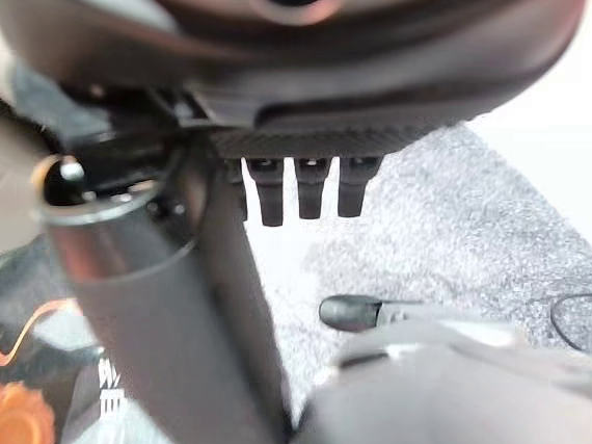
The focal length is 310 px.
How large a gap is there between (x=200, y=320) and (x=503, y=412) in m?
0.12

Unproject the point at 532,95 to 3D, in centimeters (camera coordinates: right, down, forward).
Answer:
(42.7, -22.8, 60.4)

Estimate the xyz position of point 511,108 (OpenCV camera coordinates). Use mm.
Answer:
(393, -206, 608)

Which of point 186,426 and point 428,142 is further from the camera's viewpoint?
point 428,142

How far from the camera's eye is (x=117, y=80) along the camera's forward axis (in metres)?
0.05

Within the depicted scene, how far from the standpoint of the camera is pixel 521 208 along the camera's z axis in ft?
1.84

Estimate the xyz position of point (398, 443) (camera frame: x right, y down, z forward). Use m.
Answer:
(0.034, 0.074, 0.101)

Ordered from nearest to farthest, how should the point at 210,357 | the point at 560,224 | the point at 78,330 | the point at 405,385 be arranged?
1. the point at 210,357
2. the point at 405,385
3. the point at 78,330
4. the point at 560,224

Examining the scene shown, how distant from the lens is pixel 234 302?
0.214 feet

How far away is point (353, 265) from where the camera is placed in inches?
23.41

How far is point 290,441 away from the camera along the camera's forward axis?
0.09m

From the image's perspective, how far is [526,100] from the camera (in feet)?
1.98

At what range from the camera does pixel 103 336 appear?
0.06 meters

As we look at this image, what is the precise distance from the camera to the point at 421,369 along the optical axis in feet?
0.45

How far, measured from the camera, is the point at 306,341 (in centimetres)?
57.4

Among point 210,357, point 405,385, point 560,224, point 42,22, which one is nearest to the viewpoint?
point 42,22

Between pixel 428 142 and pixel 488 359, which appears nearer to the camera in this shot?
pixel 488 359

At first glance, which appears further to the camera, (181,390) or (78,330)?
(78,330)

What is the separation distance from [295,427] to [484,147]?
0.64 meters

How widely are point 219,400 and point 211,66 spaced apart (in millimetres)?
69

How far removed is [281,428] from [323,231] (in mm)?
548

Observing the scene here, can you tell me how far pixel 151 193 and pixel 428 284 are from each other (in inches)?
22.72

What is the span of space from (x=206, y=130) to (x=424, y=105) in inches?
1.60
